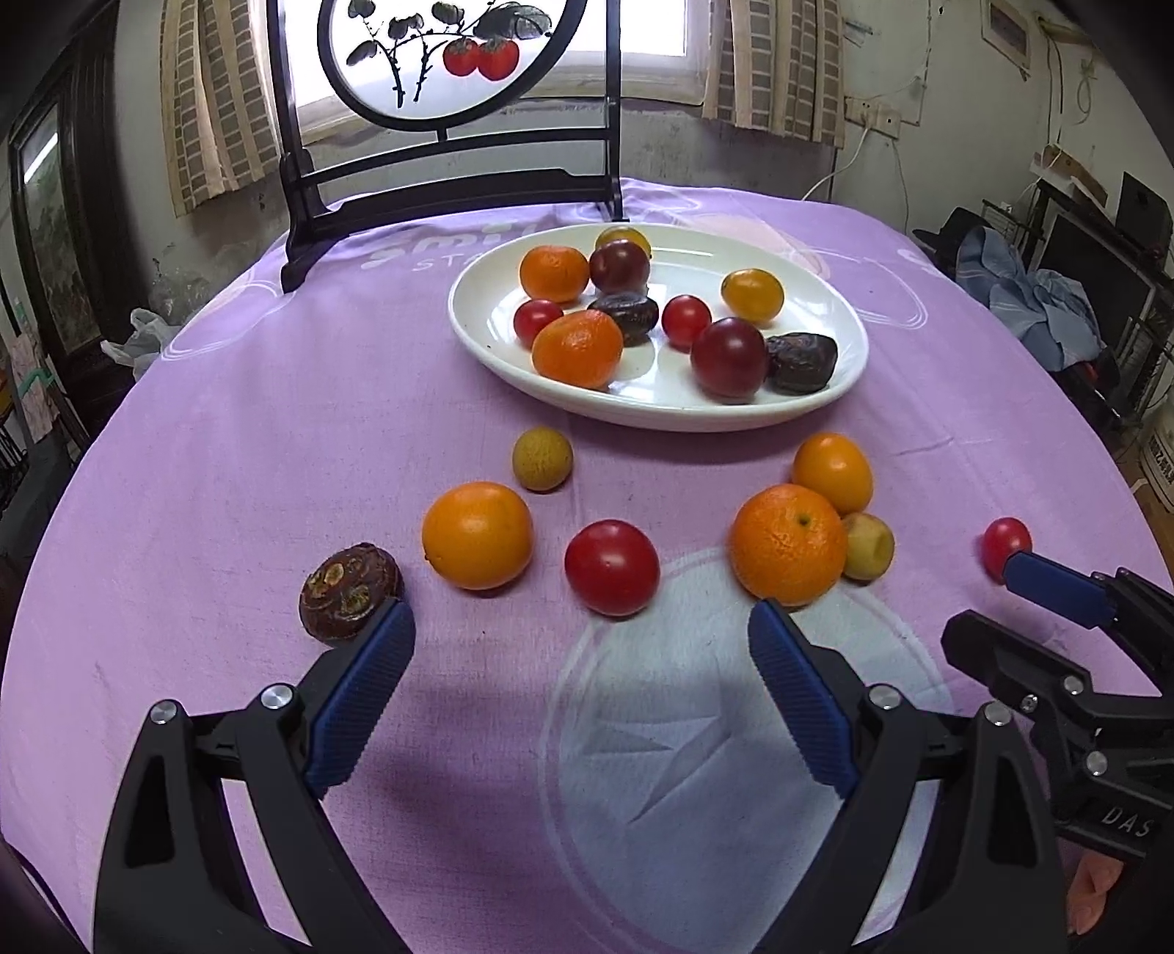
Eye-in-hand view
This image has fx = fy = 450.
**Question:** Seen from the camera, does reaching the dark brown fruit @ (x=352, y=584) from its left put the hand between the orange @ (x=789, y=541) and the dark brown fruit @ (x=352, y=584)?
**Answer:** no

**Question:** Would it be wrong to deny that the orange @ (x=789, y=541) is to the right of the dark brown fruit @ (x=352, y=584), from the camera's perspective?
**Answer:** yes

